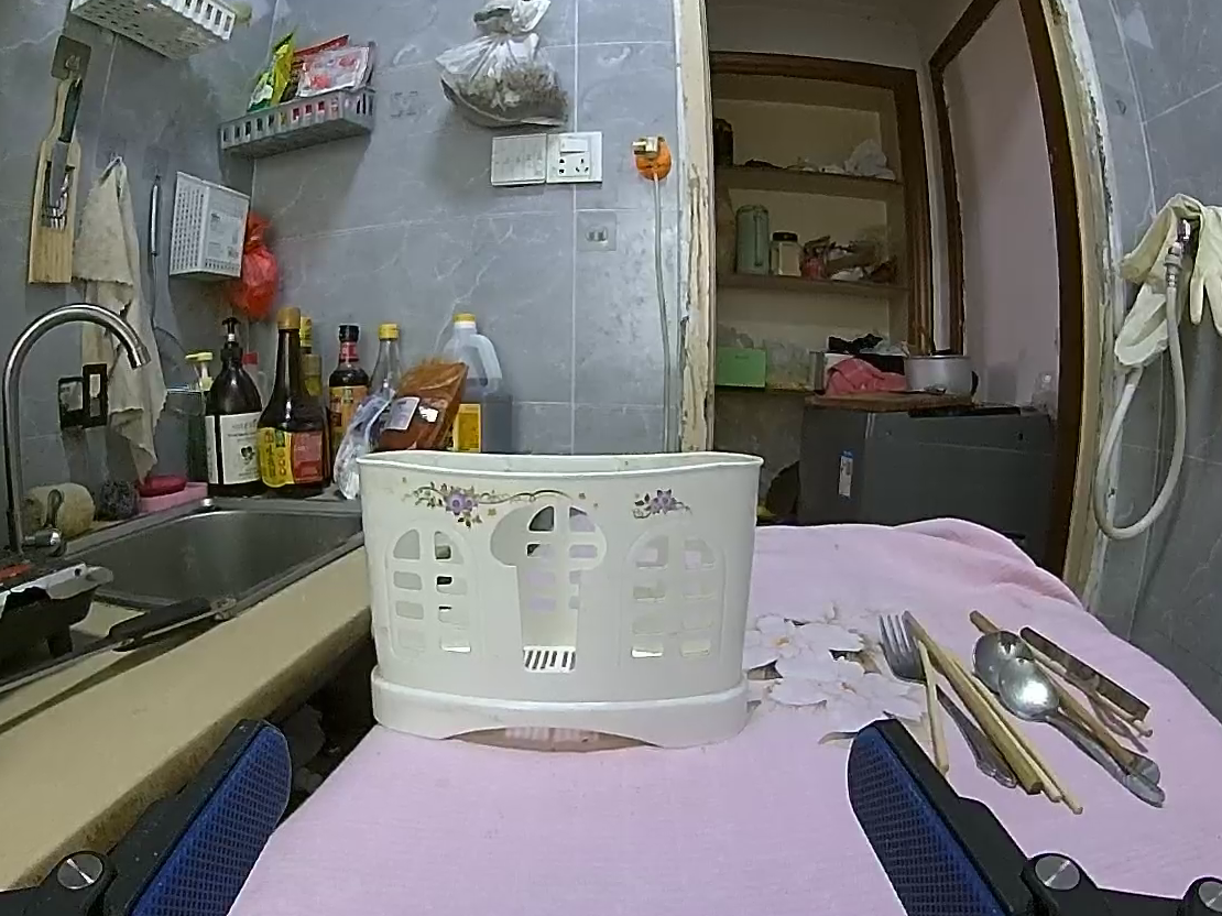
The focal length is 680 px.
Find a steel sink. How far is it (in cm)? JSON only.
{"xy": [217, 551], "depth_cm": 82.8}
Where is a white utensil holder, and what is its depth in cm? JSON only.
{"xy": [559, 606], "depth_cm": 28.6}
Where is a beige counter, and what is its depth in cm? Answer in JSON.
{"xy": [41, 782], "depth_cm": 22.0}
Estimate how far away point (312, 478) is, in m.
0.90
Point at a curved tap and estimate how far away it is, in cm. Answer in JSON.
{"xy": [10, 425], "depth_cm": 48.9}
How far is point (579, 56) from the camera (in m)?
0.88
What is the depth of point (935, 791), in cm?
8.2
